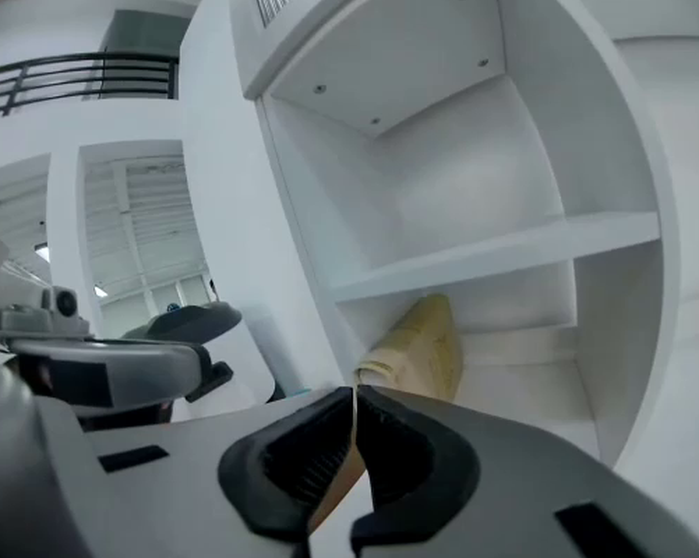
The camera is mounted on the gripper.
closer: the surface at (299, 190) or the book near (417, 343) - The surface at (299, 190)
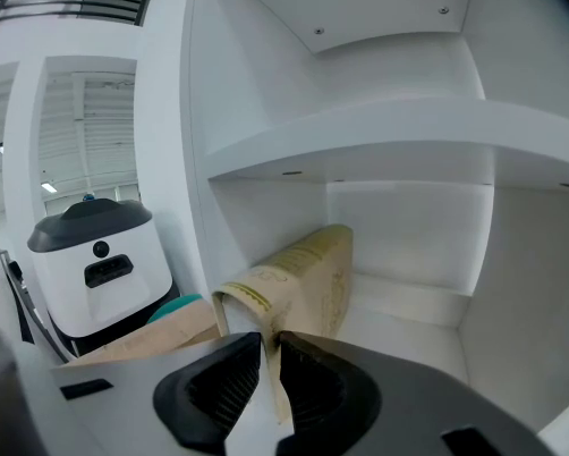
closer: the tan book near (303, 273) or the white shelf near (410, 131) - The white shelf
